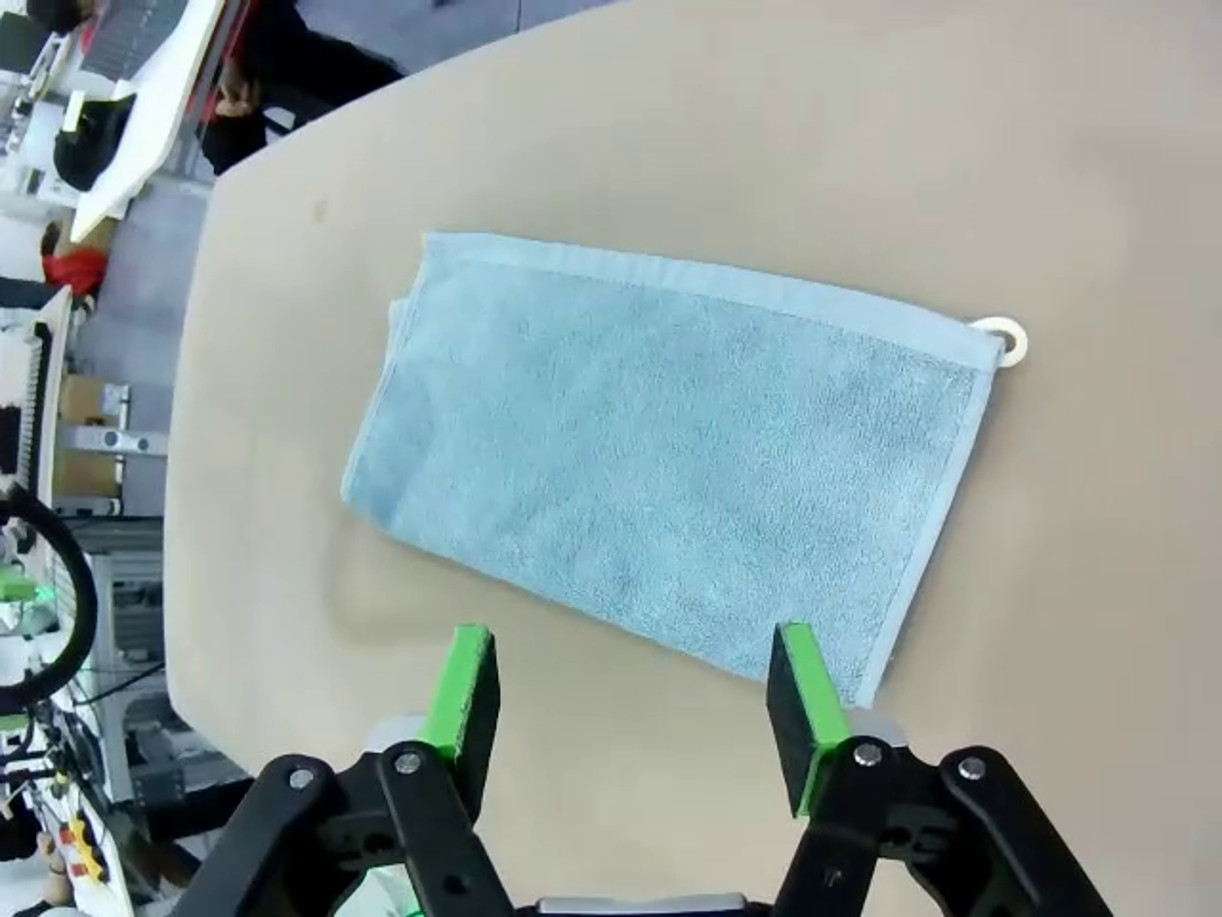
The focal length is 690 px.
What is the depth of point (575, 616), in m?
0.360
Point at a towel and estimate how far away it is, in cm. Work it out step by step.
Position in the image: (669, 457)
Edge pixels: (602, 620), (720, 266)
Size in the image = sqrt((720 - 602)^2 + (620 - 266)^2) = 373 px
True size ≈ 18.6 cm
Distance = focal length * true size / size in the image = 690 * 18.6 / 373 = 34.4 cm
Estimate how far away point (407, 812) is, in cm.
8.9
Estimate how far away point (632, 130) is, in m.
0.354
